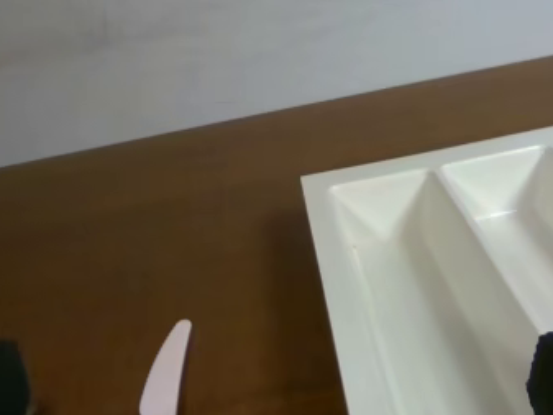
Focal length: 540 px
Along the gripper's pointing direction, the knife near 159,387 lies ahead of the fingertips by 6 inches.
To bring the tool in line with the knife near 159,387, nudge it left.
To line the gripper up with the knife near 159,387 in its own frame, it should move 3 inches to the left and 7 inches down.
